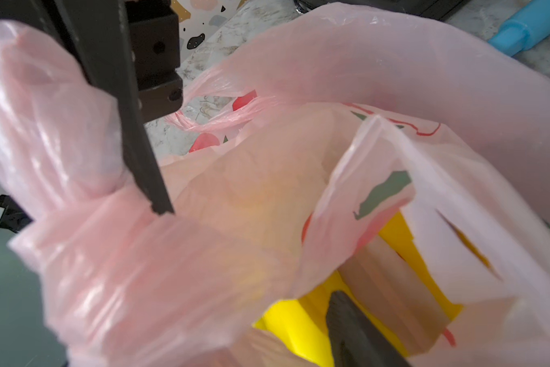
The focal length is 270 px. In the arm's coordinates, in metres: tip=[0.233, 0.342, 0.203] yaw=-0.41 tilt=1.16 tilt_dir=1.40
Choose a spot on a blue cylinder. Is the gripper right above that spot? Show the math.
Blue cylinder: pixel (521, 40)
Spot straight below the gripper: (342, 342)
Error right in the image ≈ 0.205 m
Error up in the image ≈ 0.206 m
Image right, in the arm's axes = (cos(yaw), sin(yaw)) = (cos(-0.41), sin(-0.41)) = (0.917, -0.399)
Image up, in the arm's axes = (-sin(yaw), cos(yaw)) = (0.399, 0.917)
Move = error right × image right + error up × image up = 0.205 × (0.917, -0.399) + 0.206 × (0.399, 0.917) = (0.270, 0.107) m
Target = tip + move = (0.233, 0.342) + (0.270, 0.107) = (0.503, 0.449) m
Distance to move = √(0.270² + 0.107²) = 0.290 m
Lined up (within 0.02 m)? 0.290 ≥ 0.02, so no
